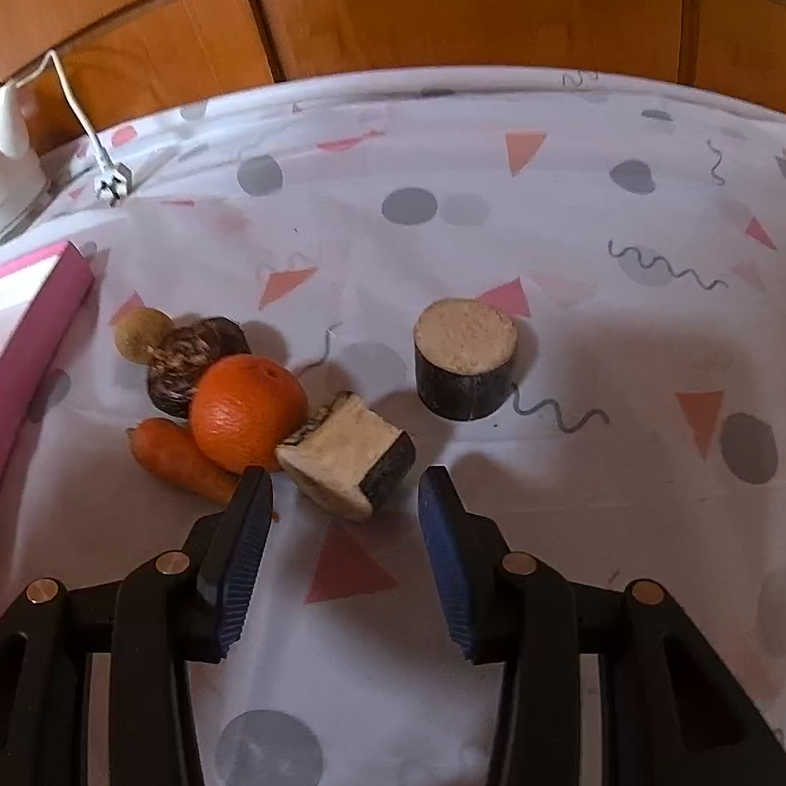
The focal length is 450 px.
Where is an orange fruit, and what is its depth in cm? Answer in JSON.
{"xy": [246, 403], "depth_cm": 13.0}
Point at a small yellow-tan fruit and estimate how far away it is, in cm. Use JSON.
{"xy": [141, 331], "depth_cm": 17.9}
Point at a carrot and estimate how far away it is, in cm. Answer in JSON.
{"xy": [165, 449], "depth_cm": 13.9}
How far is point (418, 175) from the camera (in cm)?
24.5
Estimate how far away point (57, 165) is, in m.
0.414
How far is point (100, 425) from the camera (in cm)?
17.1
